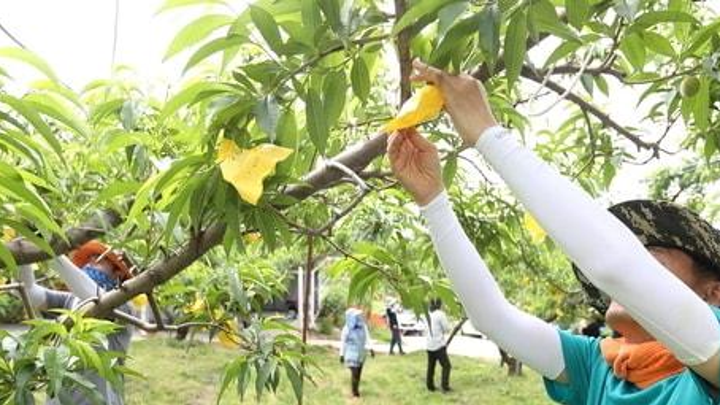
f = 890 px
[INFO] longest extent of the white arm sleeve located at (606, 250): 1.5 feet
[INFO] depth at the white arm sleeve located at (606, 250): 4.1 feet
